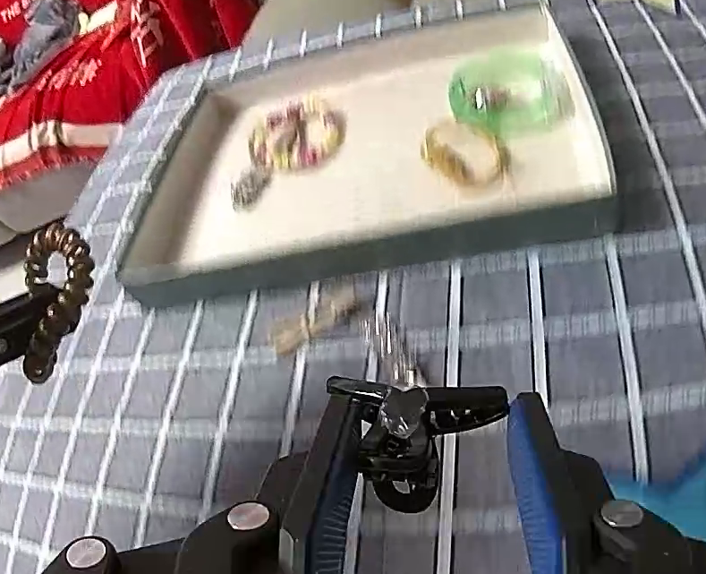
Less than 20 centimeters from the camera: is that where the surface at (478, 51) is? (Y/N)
N.

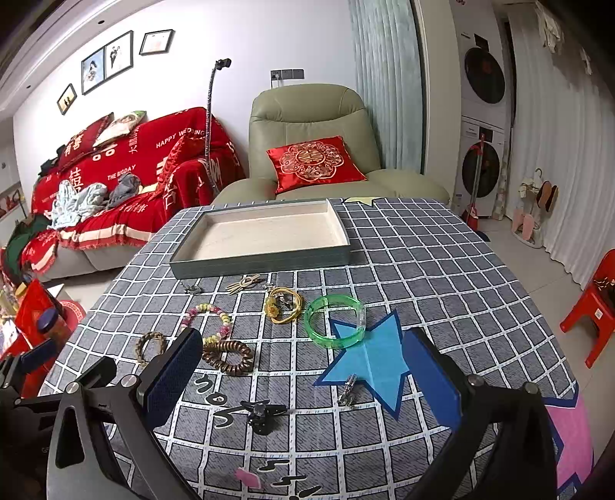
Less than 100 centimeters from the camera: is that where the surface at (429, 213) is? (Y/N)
Y.

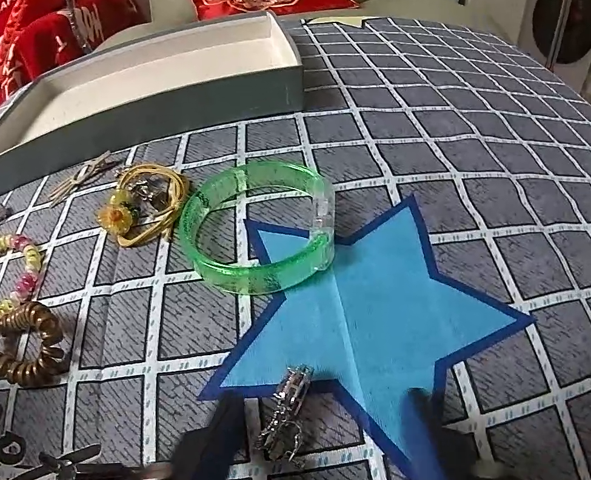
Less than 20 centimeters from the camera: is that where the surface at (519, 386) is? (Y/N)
Y.

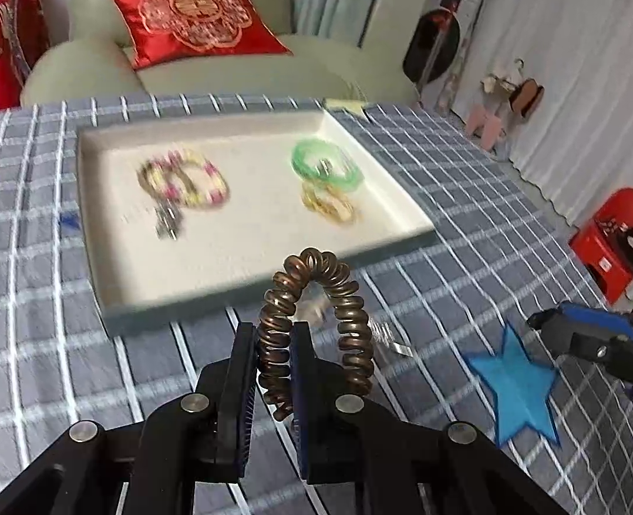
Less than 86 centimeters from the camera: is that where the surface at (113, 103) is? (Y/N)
Y.

